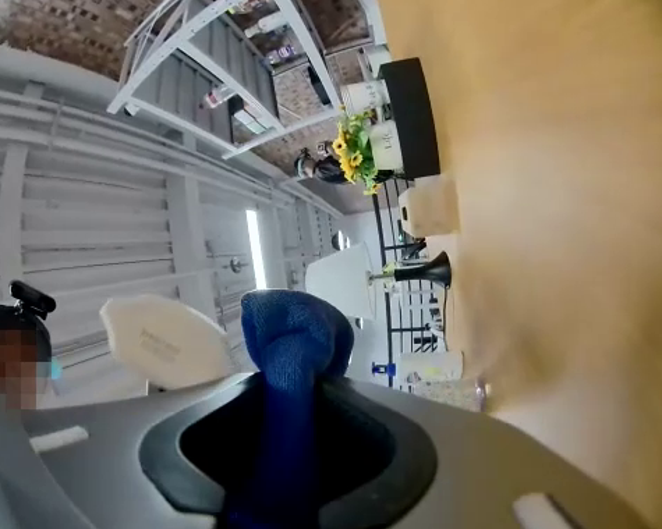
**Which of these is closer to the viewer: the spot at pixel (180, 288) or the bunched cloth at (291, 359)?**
The bunched cloth at (291, 359)

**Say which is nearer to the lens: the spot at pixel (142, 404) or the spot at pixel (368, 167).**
The spot at pixel (142, 404)

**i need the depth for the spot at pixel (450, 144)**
Approximately 334 mm

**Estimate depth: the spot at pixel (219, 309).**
Approximately 2457 mm

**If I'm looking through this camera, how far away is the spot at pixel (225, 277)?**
Approximately 2635 mm

